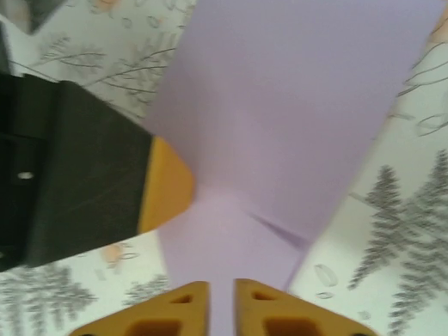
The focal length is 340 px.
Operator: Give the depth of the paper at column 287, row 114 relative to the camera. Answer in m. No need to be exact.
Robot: 0.14
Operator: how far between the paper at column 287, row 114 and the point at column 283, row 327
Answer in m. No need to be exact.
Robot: 0.09
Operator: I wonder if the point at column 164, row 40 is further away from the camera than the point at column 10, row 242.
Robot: yep
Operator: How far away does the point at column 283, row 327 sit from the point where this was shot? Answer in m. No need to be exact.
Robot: 0.07
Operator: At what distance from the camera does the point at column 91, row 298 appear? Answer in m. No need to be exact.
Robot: 0.18
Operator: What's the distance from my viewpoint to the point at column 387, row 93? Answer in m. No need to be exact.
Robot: 0.13
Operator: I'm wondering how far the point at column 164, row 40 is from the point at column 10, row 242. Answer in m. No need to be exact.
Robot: 0.11
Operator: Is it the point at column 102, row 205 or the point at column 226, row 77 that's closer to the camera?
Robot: point at column 102, row 205
